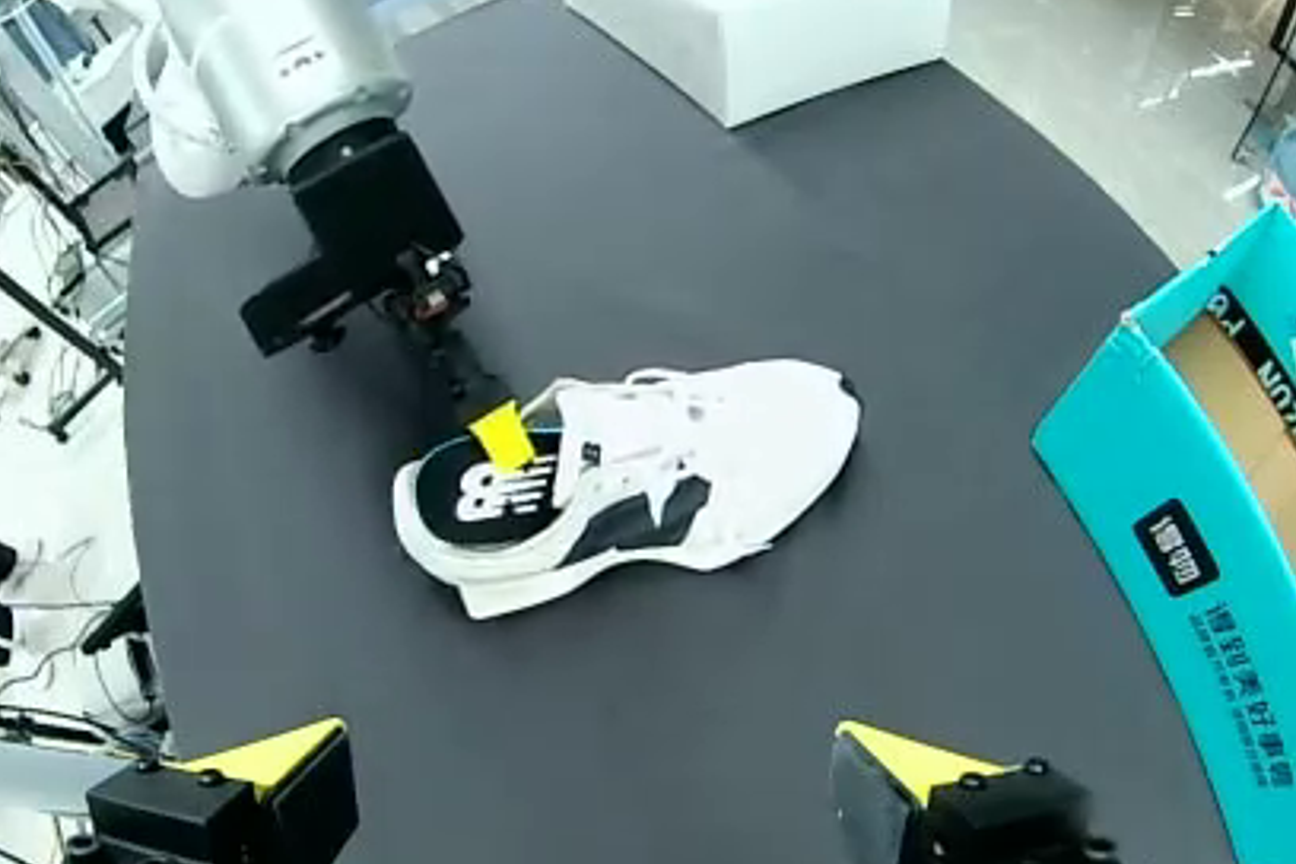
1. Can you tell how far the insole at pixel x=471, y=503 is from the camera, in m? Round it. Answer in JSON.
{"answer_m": 0.37}
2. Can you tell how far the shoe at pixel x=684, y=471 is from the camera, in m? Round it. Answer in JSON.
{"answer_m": 0.37}
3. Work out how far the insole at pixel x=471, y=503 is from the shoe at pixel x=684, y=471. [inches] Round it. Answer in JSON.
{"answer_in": 5}
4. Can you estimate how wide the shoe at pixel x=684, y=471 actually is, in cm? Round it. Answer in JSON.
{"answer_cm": 11}
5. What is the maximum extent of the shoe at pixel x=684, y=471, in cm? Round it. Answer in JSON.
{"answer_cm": 28}
